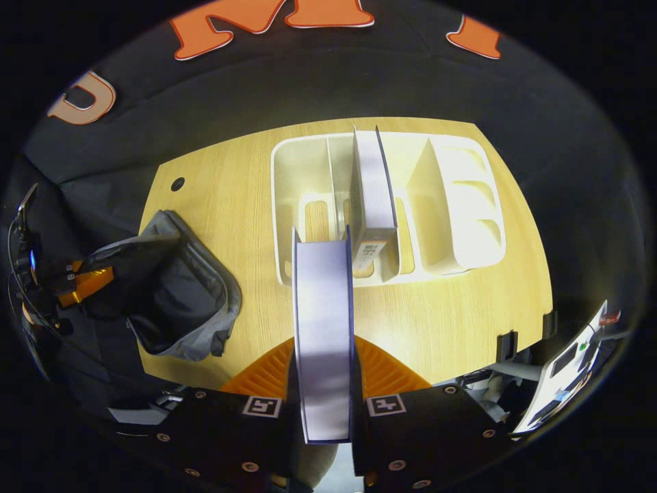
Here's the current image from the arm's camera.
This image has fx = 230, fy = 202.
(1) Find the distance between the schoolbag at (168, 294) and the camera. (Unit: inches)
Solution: ~15.6 inches
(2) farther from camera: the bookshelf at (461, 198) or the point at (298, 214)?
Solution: the point at (298, 214)
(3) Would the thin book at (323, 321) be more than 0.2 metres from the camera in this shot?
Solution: no
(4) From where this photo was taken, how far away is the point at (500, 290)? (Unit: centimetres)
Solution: ~35.9 centimetres
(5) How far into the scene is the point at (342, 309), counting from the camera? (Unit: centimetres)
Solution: ~13.4 centimetres
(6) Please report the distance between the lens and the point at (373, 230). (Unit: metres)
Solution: ~0.197 metres
